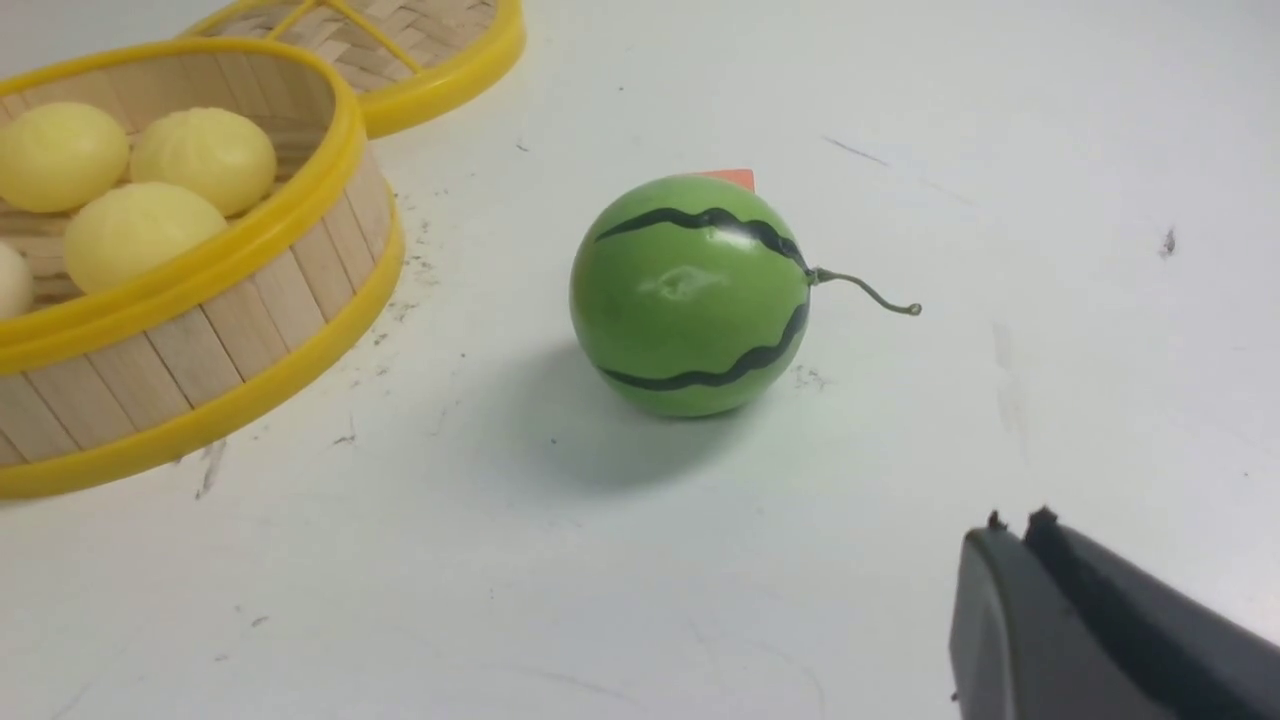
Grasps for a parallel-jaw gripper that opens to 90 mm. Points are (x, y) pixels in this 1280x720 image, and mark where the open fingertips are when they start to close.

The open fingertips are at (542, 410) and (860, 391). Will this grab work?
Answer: No

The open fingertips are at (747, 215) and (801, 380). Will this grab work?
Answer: Yes

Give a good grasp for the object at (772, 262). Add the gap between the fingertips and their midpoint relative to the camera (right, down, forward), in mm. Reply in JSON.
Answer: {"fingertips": [[544, 314], [830, 275]], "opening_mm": 88, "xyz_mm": [8, -25, 278]}

